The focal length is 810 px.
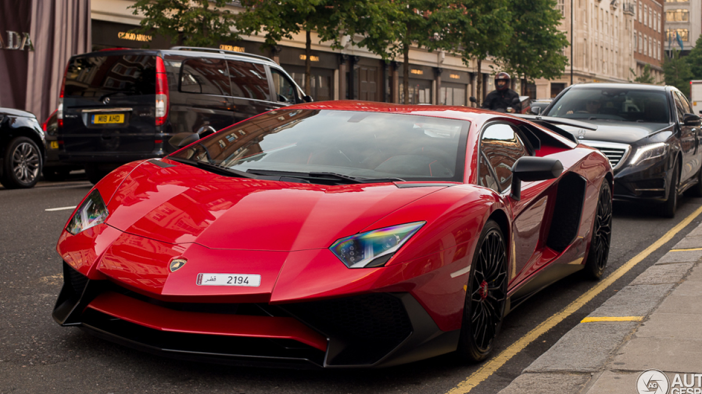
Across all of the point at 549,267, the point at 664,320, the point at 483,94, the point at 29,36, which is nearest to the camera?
the point at 664,320

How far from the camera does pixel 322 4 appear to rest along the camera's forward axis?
23.2m

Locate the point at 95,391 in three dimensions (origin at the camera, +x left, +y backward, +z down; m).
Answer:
(0.98, -3.11, 0.75)

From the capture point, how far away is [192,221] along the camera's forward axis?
11.0 feet

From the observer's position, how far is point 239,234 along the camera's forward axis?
3236 mm

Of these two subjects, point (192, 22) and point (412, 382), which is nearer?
point (412, 382)

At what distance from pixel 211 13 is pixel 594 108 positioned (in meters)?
11.7

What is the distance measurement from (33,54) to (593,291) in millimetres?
16823

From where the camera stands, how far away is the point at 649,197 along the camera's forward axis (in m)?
9.32

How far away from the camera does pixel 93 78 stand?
37.5ft

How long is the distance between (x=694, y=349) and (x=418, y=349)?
4.21 ft

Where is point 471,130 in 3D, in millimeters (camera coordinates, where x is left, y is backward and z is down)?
(-638, -4298, -352)

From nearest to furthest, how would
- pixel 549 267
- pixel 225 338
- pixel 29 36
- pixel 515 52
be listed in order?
pixel 225 338, pixel 549 267, pixel 29 36, pixel 515 52

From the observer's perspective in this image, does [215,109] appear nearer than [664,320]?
No

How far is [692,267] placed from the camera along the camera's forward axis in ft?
18.9

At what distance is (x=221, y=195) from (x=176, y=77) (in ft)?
26.2

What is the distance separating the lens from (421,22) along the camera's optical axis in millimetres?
30261

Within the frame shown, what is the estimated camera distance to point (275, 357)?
309 centimetres

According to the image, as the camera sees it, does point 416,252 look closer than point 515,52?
Yes

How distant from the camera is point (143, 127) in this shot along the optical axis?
36.1ft

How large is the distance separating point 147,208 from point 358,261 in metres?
1.04

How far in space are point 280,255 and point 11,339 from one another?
5.12 feet

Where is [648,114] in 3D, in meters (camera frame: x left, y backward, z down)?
(-3.83, -10.41, -1.07)
